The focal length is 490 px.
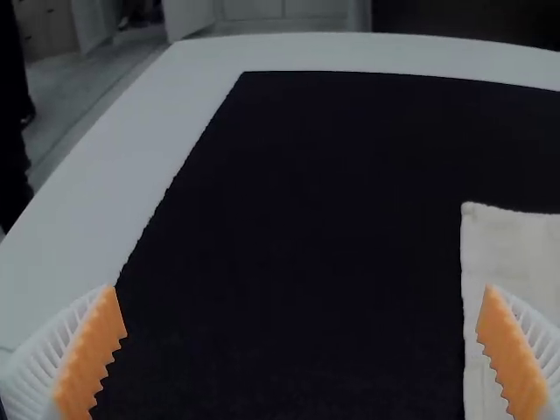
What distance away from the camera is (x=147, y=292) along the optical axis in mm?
375

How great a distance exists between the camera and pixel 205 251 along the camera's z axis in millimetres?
411

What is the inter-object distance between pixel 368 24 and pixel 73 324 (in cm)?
147.7

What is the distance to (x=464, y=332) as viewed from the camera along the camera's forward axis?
1.064ft

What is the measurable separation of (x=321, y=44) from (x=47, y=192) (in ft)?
1.81

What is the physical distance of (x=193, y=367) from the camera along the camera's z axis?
12.48 inches

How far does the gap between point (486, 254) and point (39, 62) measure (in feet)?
13.92

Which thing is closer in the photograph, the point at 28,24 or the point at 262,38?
the point at 262,38

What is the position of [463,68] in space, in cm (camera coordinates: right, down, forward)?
(26.4, -25.0, 73.2)

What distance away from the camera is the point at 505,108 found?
59.7 centimetres

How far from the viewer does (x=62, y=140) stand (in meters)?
2.19

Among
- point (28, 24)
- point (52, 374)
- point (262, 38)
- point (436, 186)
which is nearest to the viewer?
point (52, 374)

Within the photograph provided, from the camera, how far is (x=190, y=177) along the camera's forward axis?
502 millimetres

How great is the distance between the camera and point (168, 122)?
2.051 feet

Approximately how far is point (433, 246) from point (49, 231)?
399mm

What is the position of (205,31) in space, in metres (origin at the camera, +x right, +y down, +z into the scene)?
(-0.726, -1.351, 3.193)

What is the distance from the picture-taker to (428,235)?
408 mm

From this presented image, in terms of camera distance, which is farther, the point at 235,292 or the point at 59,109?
the point at 59,109

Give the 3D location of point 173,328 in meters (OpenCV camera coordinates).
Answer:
(-0.100, 0.083, 0.346)

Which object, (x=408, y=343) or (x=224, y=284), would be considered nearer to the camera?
(x=408, y=343)

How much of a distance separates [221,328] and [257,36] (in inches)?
28.29

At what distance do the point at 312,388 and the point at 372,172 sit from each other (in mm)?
253

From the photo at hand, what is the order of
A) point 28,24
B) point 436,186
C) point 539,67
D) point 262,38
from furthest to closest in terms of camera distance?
point 28,24
point 262,38
point 539,67
point 436,186
